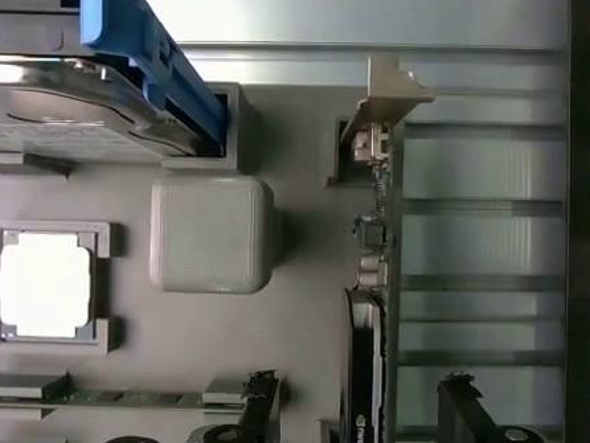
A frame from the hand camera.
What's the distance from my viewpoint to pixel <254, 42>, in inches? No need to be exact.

11

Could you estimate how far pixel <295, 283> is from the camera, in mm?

267

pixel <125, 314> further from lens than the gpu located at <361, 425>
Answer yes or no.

yes

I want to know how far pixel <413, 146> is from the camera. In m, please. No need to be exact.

0.27

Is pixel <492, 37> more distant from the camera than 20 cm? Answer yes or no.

yes

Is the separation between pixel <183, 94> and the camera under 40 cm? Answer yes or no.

yes

